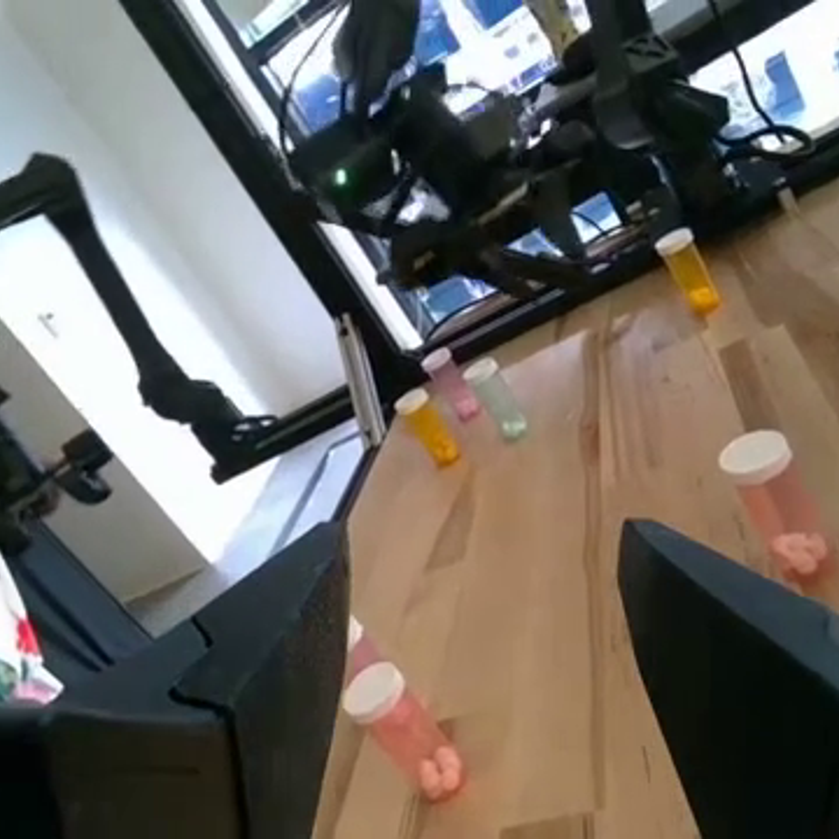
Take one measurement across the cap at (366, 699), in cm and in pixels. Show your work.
Real size ≈ 2.6 cm
Endpoints: (350, 716), (396, 670)
Apparent size = √((396 - 350)² + (716 - 670)²) = 65 px
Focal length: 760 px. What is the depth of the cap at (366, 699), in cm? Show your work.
Depth = focal length × real size / apparent size = 760 × 2.6 / 65 = 30.4 cm
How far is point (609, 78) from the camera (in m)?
0.65
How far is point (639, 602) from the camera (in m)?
0.10
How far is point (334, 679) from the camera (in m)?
0.09
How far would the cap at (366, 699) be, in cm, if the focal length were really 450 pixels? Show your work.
Depth = focal length × real size / apparent size = 450 × 2.6 / 65 = 18.0 cm
